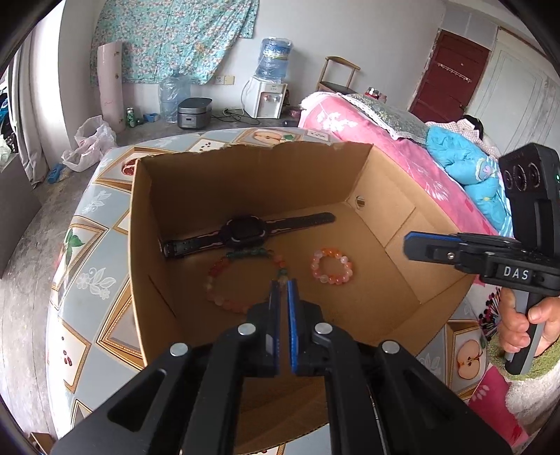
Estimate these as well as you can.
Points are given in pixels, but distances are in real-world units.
The vector from the point at (386, 89) to the point at (310, 229) has a length of 290.4 cm.
Looking through the camera, the point at (438, 327) is about 13.0 cm away.
From the lens, the point at (286, 232) is about 28.0 cm away.
The estimated distance from the point at (286, 232) to the point at (438, 327) is 20.9 cm.
The Euclidean distance from the point at (274, 338) to the point at (352, 168) measures 28.2 cm.
The point at (386, 89) lies at roughly 206.2 cm from the camera.
Relative to the camera, the point at (352, 168) sits at a depth of 29.5 cm.
